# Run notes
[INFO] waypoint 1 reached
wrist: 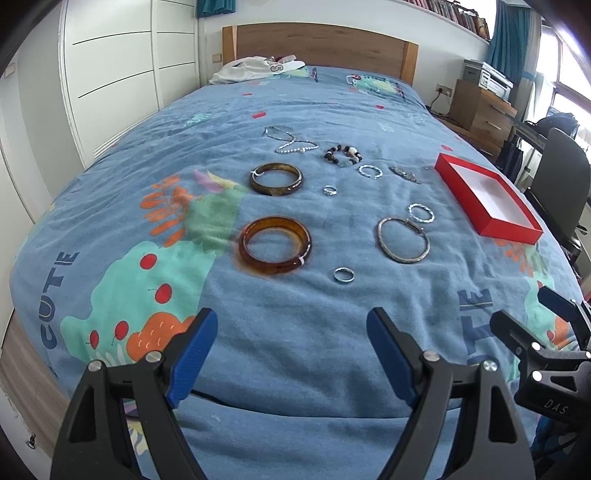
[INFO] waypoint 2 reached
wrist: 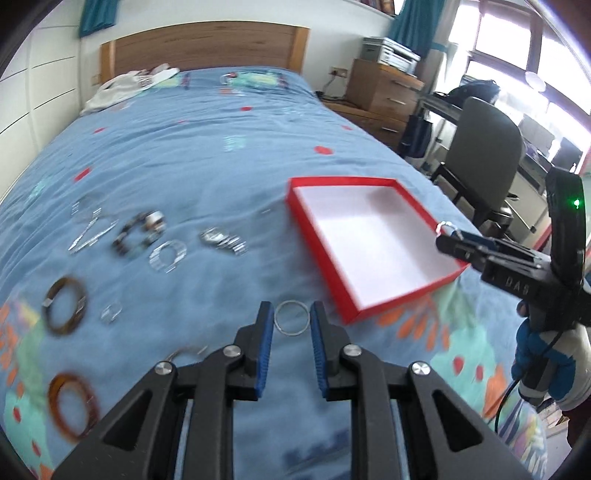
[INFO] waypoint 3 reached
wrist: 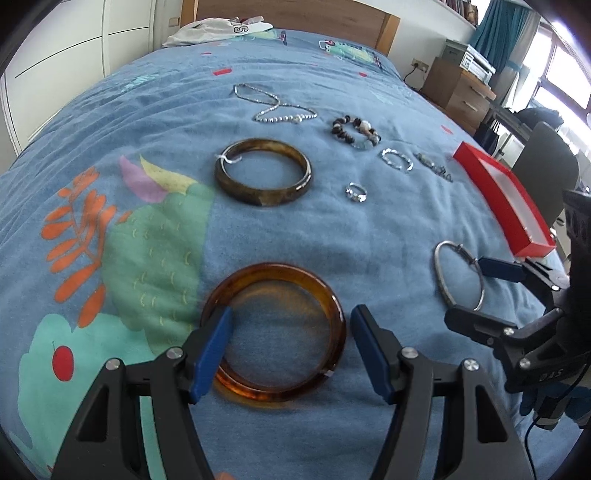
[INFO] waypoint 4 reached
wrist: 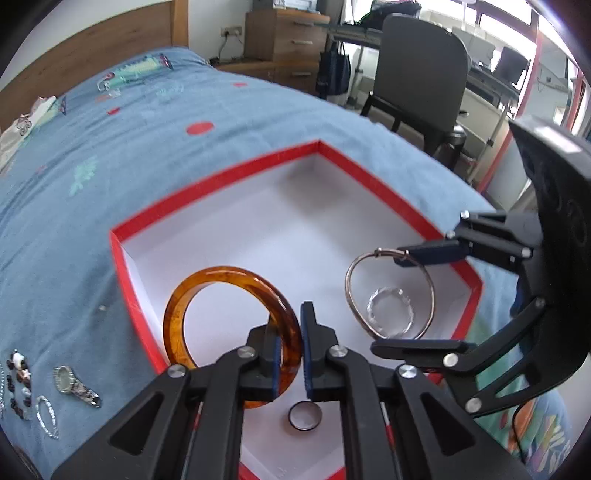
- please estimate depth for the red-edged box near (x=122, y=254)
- Approx. 125 mm
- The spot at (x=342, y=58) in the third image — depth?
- Approx. 839 mm
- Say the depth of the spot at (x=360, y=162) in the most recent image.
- Approx. 250 mm
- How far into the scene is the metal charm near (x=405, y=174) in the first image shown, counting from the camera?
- Approx. 347 mm
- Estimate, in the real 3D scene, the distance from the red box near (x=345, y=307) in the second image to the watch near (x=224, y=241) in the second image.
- Approx. 153 mm
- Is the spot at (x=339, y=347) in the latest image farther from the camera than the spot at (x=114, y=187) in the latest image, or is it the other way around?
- The spot at (x=114, y=187) in the latest image
